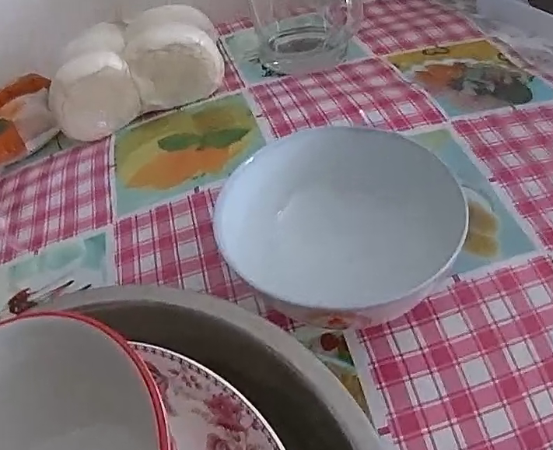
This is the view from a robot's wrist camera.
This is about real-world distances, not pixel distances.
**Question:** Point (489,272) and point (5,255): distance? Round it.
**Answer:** about 0.32 m

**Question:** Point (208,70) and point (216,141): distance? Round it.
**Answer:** about 0.08 m

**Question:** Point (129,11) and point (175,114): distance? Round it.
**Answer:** about 0.23 m

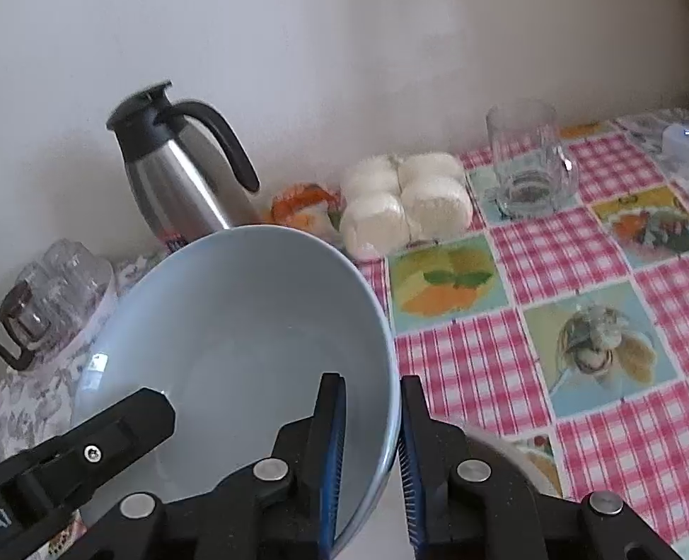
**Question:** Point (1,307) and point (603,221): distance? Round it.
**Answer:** about 0.90 m

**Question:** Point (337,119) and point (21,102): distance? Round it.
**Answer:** about 0.56 m

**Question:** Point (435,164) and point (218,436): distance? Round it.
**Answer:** about 0.41 m

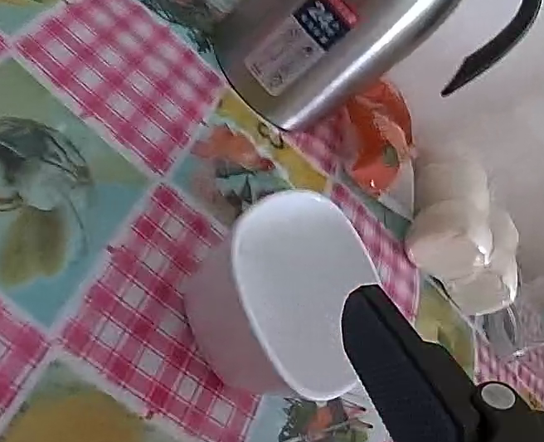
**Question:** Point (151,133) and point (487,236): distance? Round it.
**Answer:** about 0.31 m

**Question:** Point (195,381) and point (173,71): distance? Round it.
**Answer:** about 0.21 m

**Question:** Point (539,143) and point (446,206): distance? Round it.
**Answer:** about 0.26 m

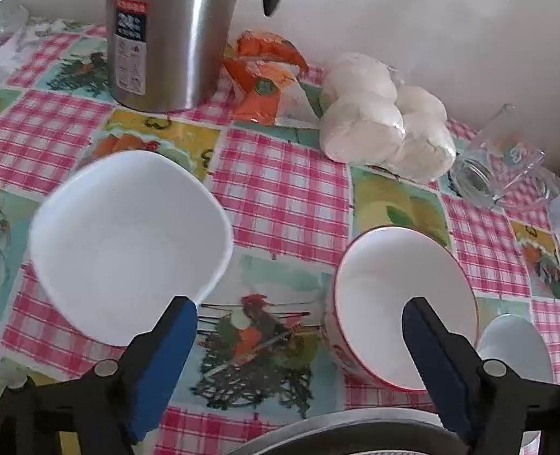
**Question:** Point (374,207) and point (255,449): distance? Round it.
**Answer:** about 0.23 m

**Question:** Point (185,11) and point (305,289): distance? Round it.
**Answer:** about 0.24 m

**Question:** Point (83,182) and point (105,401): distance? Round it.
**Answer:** about 0.15 m

